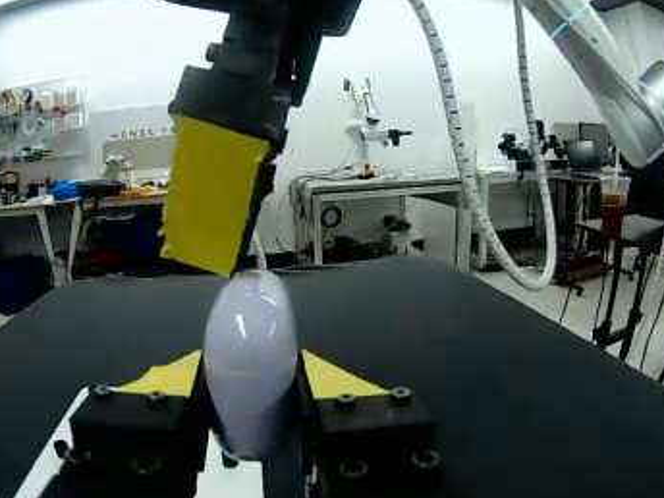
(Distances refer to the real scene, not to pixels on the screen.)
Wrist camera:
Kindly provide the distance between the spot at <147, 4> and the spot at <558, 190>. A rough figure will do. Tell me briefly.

Somewhere around 13 ft.

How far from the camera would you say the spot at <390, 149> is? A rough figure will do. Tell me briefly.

About 10 ft.

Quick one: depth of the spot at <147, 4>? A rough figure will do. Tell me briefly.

Estimated at 8 ft.

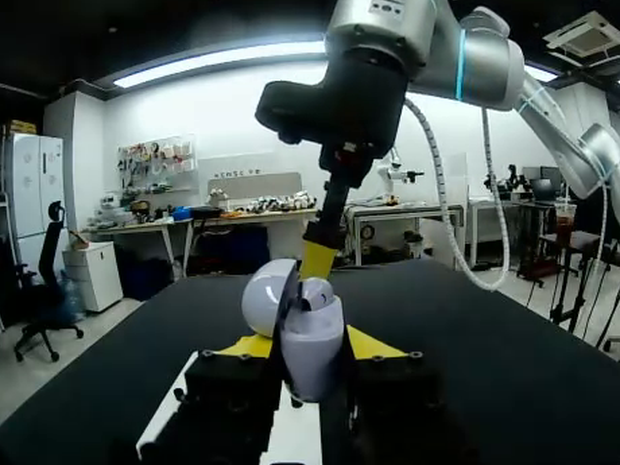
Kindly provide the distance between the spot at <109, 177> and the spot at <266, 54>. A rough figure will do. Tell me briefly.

Somewhere around 8 ft.

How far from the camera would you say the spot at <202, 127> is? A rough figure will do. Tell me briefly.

About 10 ft.

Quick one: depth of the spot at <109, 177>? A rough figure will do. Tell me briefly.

Estimated at 10 ft.

